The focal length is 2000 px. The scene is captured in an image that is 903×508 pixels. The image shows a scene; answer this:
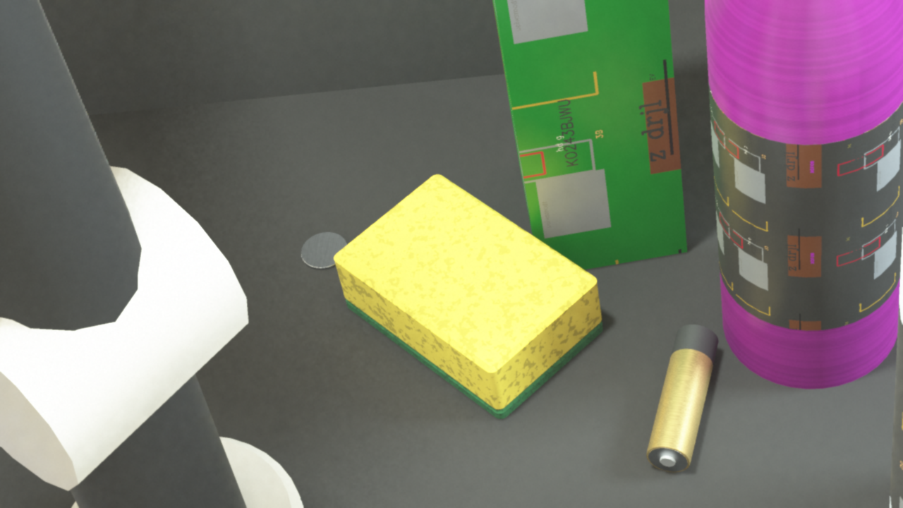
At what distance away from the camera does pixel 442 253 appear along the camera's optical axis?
34.54 inches

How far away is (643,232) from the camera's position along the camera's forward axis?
89.2 cm

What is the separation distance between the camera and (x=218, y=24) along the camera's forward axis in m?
0.973

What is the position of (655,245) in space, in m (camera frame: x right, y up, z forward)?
(0.092, 0.004, 0.899)

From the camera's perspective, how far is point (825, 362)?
0.833m

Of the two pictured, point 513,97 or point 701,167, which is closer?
point 513,97

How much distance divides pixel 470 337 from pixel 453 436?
4.5cm

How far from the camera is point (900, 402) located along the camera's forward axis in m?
0.698

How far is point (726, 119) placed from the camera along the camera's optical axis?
752 mm

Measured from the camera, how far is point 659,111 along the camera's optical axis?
836mm

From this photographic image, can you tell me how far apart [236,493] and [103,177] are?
0.184 m

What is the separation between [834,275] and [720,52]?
0.382ft

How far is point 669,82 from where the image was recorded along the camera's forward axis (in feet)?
2.703

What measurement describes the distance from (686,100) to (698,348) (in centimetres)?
16.7

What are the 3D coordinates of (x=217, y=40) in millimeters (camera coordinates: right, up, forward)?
(-115, 105, 981)

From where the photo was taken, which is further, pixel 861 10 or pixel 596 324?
pixel 596 324

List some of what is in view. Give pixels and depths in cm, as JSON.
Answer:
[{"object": "coin", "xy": [322, 250], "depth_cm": 93.4}, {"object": "battery", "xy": [682, 398], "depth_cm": 83.0}]
